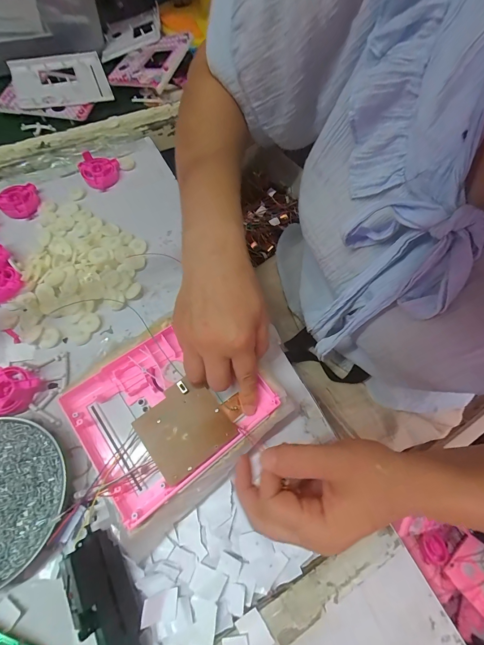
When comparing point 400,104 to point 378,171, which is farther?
point 378,171

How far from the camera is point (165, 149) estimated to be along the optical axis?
536 millimetres

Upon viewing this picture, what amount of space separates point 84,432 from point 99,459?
0.093ft

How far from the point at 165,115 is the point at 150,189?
0.498 feet

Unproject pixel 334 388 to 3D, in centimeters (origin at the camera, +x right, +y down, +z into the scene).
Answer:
(12.0, 8.5, 38.7)

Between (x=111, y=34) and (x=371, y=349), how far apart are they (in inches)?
30.75

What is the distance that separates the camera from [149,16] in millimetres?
611

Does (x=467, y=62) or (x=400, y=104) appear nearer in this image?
(x=467, y=62)

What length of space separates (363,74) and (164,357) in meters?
0.286

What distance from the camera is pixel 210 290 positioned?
25.4 centimetres

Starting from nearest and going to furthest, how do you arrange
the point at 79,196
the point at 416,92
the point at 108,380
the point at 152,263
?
the point at 416,92
the point at 108,380
the point at 152,263
the point at 79,196

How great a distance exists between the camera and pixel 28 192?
433 mm

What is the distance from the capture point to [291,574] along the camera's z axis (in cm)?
27.3

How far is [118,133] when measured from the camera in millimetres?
485

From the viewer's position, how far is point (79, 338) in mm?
359

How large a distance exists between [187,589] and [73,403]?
0.632ft

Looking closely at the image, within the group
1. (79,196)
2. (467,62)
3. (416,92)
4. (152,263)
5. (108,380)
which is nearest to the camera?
(467,62)

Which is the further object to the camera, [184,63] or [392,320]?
[184,63]

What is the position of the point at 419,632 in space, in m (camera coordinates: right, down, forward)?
(0.150, 0.261, 0.254)

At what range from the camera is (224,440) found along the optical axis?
284mm

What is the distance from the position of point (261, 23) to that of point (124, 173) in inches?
11.79

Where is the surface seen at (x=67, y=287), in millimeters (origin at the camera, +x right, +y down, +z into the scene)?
(-207, -42, 370)

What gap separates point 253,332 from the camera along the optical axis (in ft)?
0.850
